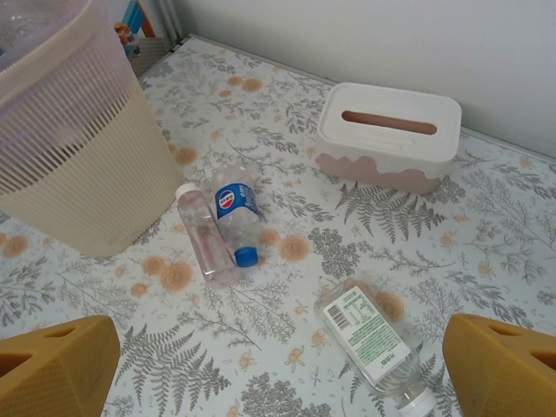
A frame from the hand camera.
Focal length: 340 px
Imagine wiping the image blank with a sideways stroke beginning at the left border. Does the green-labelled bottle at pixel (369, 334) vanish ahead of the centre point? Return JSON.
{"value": "no"}
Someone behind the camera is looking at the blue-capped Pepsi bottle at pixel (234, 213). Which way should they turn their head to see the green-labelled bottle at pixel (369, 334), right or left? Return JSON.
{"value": "right"}
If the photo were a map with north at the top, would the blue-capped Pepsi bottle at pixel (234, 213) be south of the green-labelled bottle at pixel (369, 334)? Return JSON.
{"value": "no"}
